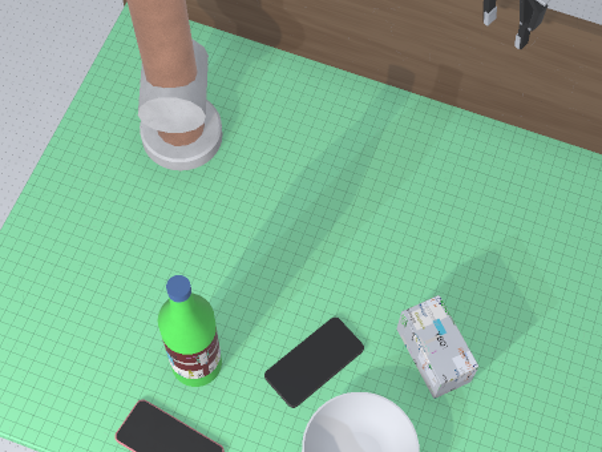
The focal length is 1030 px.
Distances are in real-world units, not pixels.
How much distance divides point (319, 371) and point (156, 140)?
0.463 m

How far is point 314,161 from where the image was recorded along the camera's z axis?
1.707 metres

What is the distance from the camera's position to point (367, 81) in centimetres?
177.7

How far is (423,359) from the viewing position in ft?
4.931

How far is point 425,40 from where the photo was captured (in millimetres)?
1632

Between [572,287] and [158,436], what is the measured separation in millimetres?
678

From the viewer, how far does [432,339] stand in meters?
1.493

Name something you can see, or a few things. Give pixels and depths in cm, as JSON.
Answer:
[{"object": "bowl", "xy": [360, 450], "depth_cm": 149.4}, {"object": "box", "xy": [436, 346], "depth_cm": 148.9}, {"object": "phone", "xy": [314, 362], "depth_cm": 154.7}]

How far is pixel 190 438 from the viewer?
4.901 ft

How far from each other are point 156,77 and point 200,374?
1.421 feet

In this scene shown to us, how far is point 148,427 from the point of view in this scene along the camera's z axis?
4.921ft

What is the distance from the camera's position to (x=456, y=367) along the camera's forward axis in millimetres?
1475

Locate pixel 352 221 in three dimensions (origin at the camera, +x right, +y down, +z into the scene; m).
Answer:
(0.083, -0.007, 1.660)

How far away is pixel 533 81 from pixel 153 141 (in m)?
0.613

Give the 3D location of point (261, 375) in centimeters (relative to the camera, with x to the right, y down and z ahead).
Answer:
(-6.0, 22.4, 154.5)
